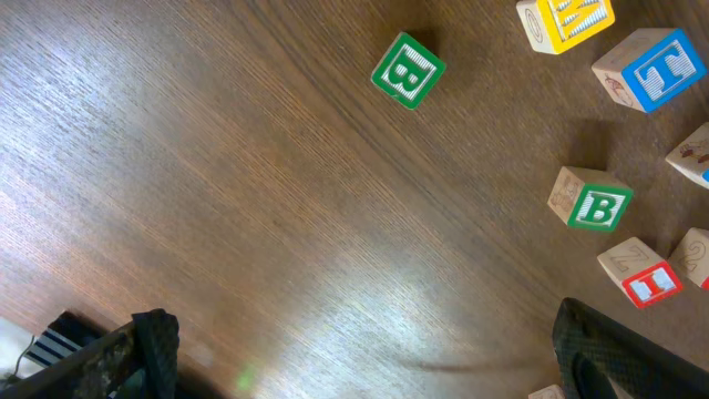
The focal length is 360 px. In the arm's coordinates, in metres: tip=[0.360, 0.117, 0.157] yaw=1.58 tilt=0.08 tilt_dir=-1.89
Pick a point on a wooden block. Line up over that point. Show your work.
Wooden block: at (640, 273)
Going straight down, the gripper lands at: (373, 149)
Error right in the image: about 0.180 m
Error up in the image: about -0.069 m
Image right, in the arm's axes = (cos(yaw), sin(yaw)) = (cos(1.58), sin(1.58)) = (-0.009, 1.000)
Image up, in the arm's axes = (-sin(yaw), cos(yaw)) = (-1.000, -0.009)
Move = error right * image right + error up * image up = 0.180 * (-0.009, 1.000) + (-0.069) * (-1.000, -0.009) = (0.067, 0.181) m
Goal = tip + move = (0.360, 0.117) + (0.067, 0.181) = (0.427, 0.298) m
Distance to move = sqrt(0.067^2 + 0.181^2) = 0.193 m
Lined up already (within 0.02 m)? 0.193 >= 0.02, so no
